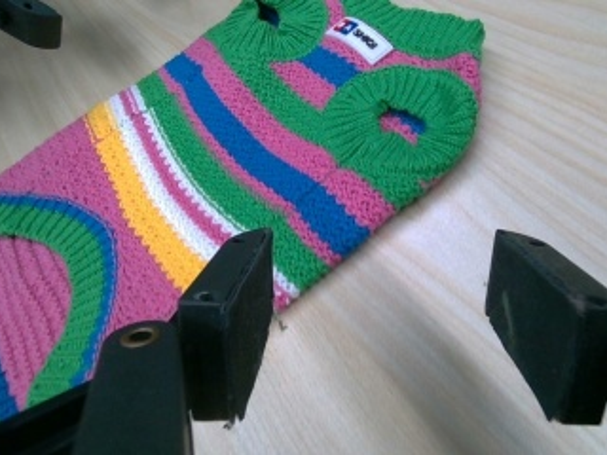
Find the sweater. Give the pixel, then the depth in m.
(224, 143), 0.193 metres

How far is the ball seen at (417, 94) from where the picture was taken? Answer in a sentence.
I can't tell, because I don't see any ball.

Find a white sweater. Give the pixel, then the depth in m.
I can't spot any white sweater.

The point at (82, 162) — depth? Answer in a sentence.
I'd estimate 0.213 metres.

